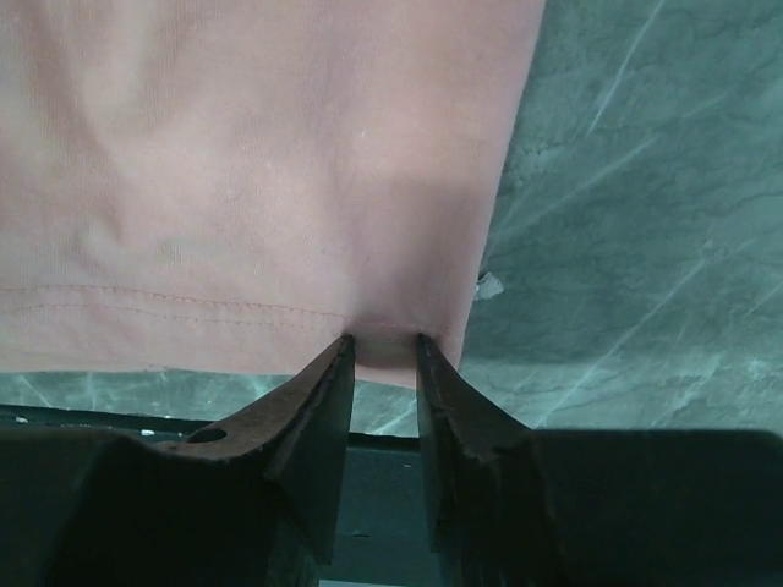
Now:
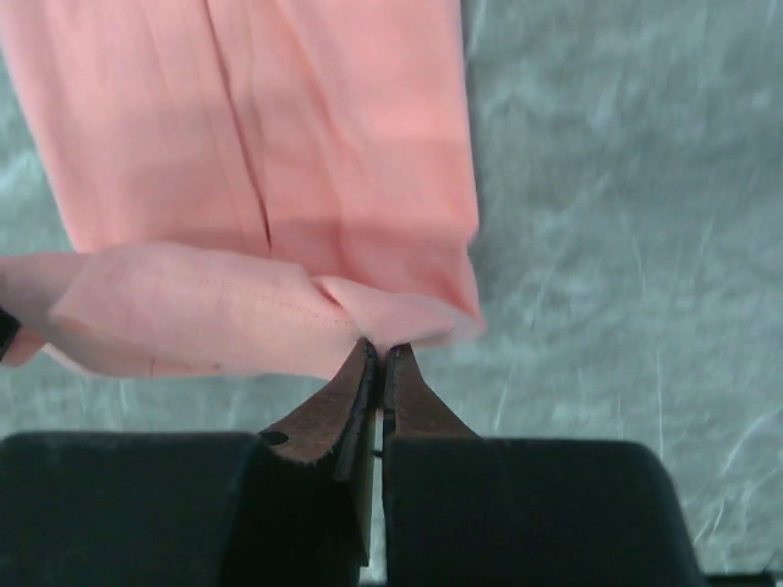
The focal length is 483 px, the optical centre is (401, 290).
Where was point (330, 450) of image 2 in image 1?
on the gripper
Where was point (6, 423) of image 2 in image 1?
out of view
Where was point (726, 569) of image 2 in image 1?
out of view
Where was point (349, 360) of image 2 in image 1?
on the gripper
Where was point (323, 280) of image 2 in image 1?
moved
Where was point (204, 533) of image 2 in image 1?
on the gripper
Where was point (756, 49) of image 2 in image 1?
out of view
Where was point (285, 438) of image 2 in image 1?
on the gripper
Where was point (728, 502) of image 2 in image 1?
out of view
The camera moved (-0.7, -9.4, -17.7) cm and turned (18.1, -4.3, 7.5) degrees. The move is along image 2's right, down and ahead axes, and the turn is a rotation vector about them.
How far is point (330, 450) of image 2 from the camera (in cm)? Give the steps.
Match in image 1: it moves with the camera, so can't triangulate
Depth by eye ≈ 6.7 cm
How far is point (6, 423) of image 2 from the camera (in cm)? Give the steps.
Match in image 1: out of view, so can't triangulate
Depth by eye ≈ 31.7 cm
